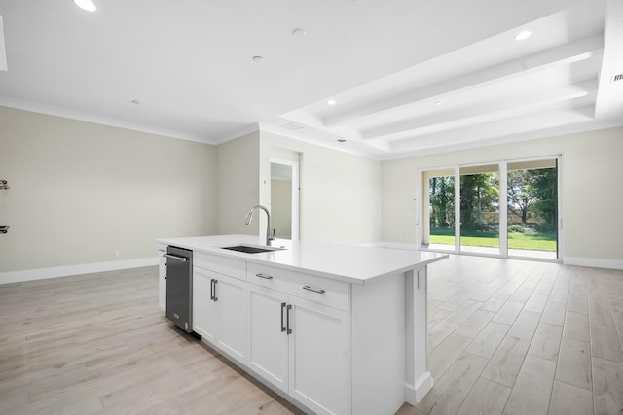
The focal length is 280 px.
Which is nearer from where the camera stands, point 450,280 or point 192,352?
point 192,352

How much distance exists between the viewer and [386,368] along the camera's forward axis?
153 centimetres

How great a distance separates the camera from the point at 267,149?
5.77 meters

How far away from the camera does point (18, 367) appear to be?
2074mm

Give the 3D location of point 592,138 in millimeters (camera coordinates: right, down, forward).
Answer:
(5564, -1369, 5566)

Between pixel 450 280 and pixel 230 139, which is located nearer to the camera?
pixel 450 280

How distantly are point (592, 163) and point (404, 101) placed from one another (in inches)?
167

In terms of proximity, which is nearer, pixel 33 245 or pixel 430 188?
pixel 33 245

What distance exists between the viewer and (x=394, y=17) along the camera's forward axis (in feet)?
8.20

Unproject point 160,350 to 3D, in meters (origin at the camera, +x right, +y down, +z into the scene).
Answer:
(-1.25, 1.18, 2.32)

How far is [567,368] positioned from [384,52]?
3193mm

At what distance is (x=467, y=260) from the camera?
6156mm

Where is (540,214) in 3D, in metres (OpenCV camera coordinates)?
(5.05, 0.15, 6.19)

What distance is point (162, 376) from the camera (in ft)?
6.41

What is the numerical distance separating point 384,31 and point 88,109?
5017 millimetres

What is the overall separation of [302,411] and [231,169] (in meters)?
5.47

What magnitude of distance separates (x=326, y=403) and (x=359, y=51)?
316 centimetres

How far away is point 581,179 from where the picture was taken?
5641mm

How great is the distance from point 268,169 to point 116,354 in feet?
13.5

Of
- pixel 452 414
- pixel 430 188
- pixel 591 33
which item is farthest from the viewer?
pixel 430 188

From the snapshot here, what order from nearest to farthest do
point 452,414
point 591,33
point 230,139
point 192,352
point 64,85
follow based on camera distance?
1. point 452,414
2. point 192,352
3. point 591,33
4. point 64,85
5. point 230,139

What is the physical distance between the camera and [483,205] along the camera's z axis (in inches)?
271

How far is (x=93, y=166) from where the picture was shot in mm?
5164
